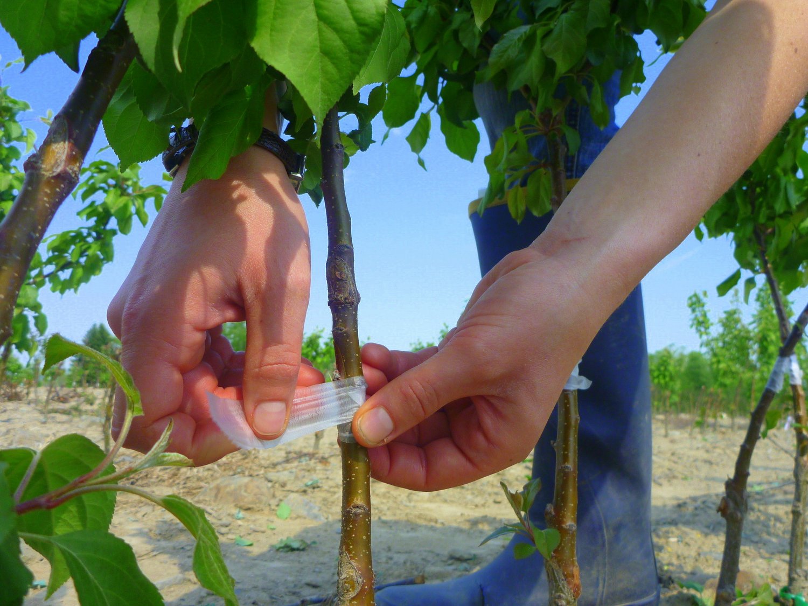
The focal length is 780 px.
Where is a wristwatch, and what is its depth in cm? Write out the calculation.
Pixel: (264, 141)
Edges: (169, 145), (305, 159)
Span in pixels = √((305 − 169)² + (159 − 145)²) = 137 px
True span ≈ 6.4 cm
Distance from the camera = focal length × true span ÷ span in pixels = 780 × 6.4 ÷ 137 = 36.4 cm
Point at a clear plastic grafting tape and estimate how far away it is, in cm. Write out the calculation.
Pixel: (301, 415)
Edges: (219, 426), (366, 396)
Span in pixels = √((366 − 219)² + (426 − 396)²) = 150 px
True span ≈ 6.3 cm
Distance from the camera = focal length × true span ÷ span in pixels = 780 × 6.3 ÷ 150 = 32.8 cm
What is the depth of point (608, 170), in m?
0.35
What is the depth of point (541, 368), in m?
0.34
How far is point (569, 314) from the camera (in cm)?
33.5
